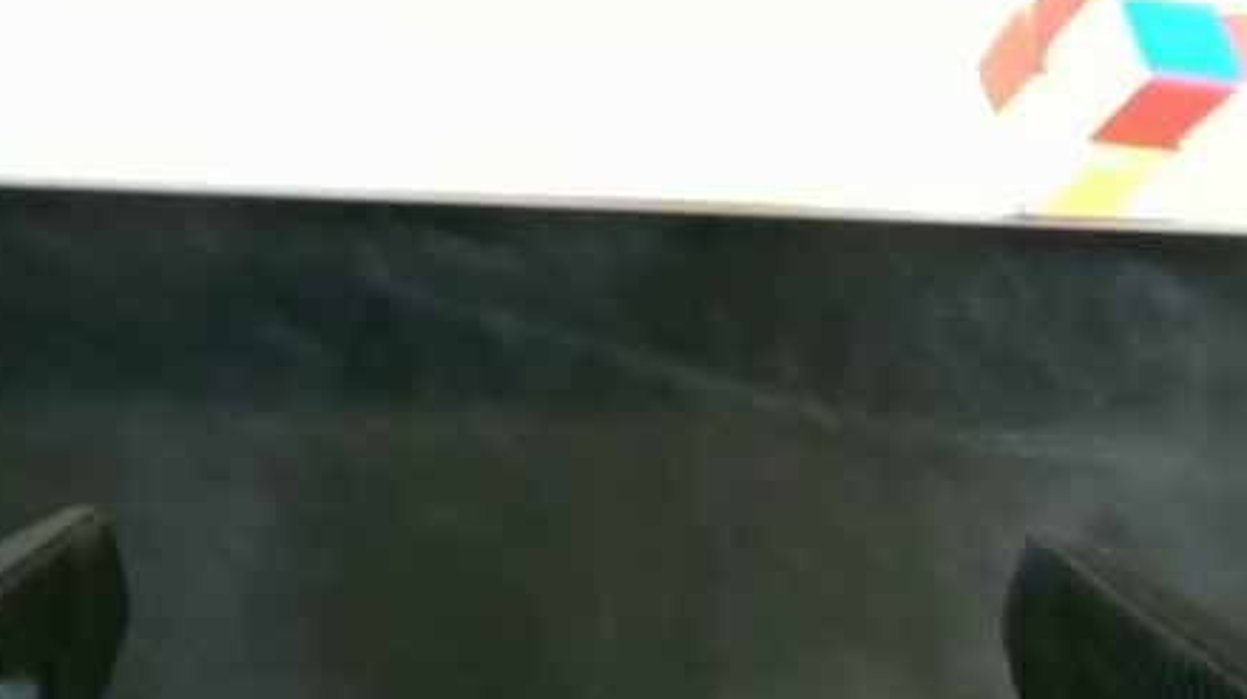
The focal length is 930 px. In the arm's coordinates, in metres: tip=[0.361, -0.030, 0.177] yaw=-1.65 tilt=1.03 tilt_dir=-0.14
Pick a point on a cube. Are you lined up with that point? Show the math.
Cube: at (1154, 66)
Where the gripper would land if lowered vertically: (494, 689)
Gap right in the picture: about 0.121 m
Gap up in the picture: about 0.107 m
Picture right, in the arm's axes = (cos(yaw), sin(yaw)) = (cos(-1.65), sin(-1.65)) = (-0.079, -0.997)
Picture up, in the arm's axes = (-sin(yaw), cos(yaw)) = (0.997, -0.079)
Move = gap right * picture right + gap up * picture up = 0.121 * (-0.079, -0.997) + 0.107 * (0.997, -0.079) = (0.097, -0.129) m
Goal = tip + move = (0.361, -0.030) + (0.097, -0.129) = (0.458, -0.159) m
Distance to move = sqrt(0.097^2 + (-0.129)^2) = 0.161 m
Lined up (within 0.02 m)? 0.161 >= 0.02, so no
